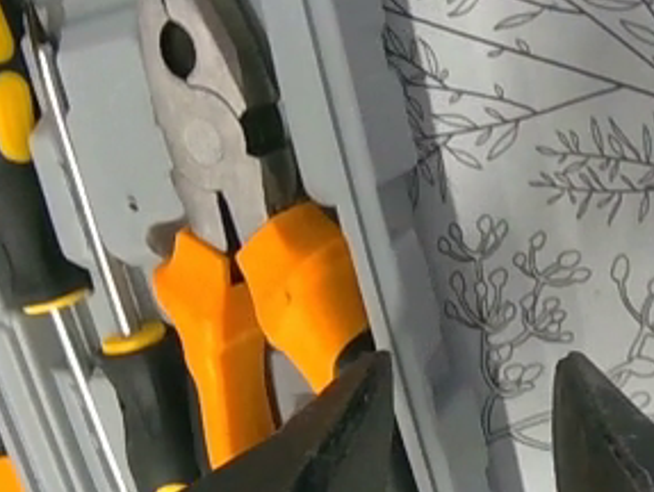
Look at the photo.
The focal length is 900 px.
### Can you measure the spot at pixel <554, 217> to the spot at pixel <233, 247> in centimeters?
6.2 cm.

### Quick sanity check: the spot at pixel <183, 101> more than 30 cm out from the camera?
No.

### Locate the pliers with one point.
<229, 194>

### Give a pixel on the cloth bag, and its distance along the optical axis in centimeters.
I can't answer that: there isn't a cloth bag in the photo.

